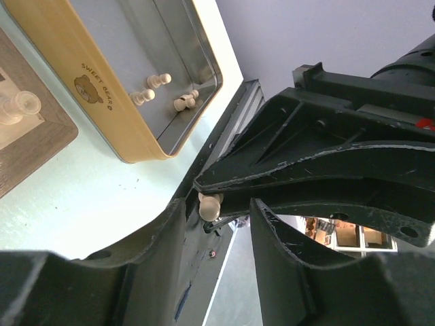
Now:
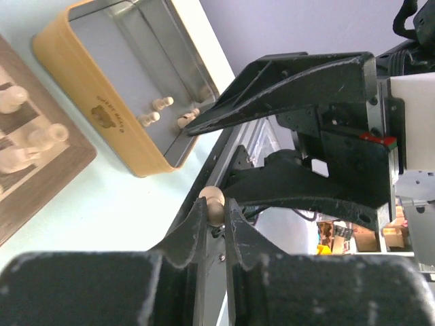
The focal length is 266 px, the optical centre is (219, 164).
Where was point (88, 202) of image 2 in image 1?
[66, 189]
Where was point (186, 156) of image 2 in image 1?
[182, 143]
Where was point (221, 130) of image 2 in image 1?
[221, 116]
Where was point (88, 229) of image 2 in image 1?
[64, 220]
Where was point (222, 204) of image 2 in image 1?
moved
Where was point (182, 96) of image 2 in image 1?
[180, 75]
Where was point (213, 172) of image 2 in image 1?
[208, 160]
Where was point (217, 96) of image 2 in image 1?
[219, 78]
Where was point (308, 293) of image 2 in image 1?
on the gripper
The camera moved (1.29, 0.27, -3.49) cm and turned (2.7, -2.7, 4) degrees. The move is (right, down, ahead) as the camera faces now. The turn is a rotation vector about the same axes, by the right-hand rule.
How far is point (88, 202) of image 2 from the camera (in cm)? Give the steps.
Same point in image 1: (66, 189)
Lens distortion: small
With the camera's turn undone = (66, 189) rotated by (-2.7, 2.7, -4) degrees = (84, 211)
Parallax in y = 211 − 202 = 9 px, too small to triangulate
Estimated depth ≈ 25.9 cm
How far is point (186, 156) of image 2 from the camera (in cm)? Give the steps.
Same point in image 1: (182, 143)
Lens distortion: small
With the camera's turn undone = (182, 143) rotated by (-2.7, 2.7, -4) degrees = (194, 158)
Parallax in x = 194 − 186 = 8 px, too small to triangulate
Estimated depth ≈ 31.2 cm
